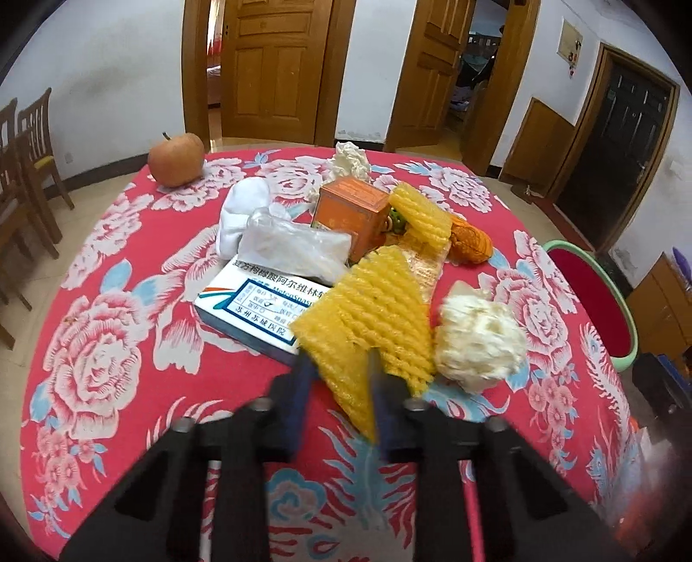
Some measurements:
> Which one is less deep in the scene, the spot at pixel x=423, y=203 or the spot at pixel x=241, y=221?
The spot at pixel x=241, y=221 is the nearer one.
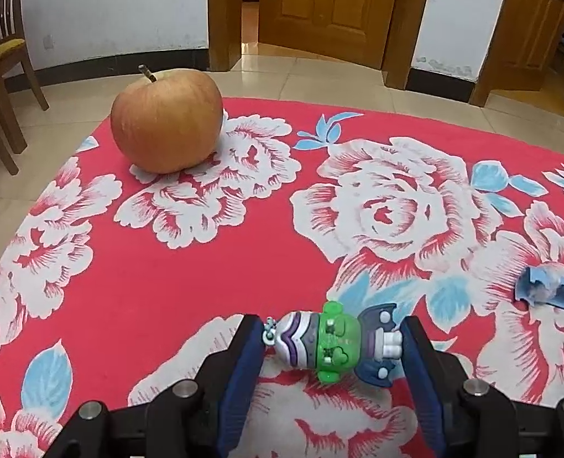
> Which one is less deep in the scene, the spot at pixel x=141, y=155 or the spot at pixel x=98, y=168?
The spot at pixel x=141, y=155 is the nearer one.
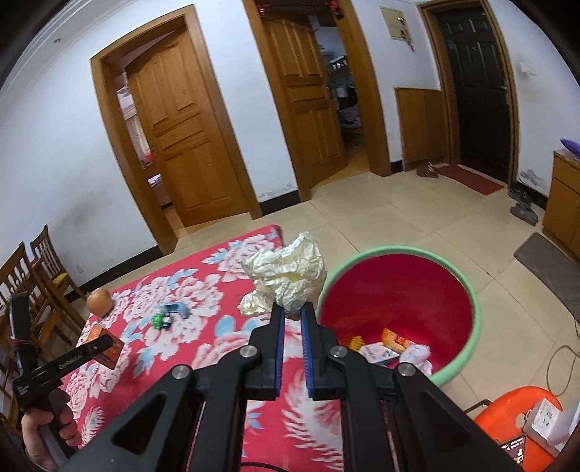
> Which one is less deep in the scene, the spot at pixel x=465, y=162 or the spot at pixel x=435, y=98?
The spot at pixel x=435, y=98 is the nearer one.
